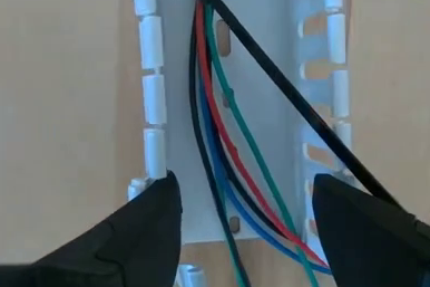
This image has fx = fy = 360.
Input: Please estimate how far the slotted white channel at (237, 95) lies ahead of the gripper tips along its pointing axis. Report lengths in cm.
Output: Looks like 4.0 cm.
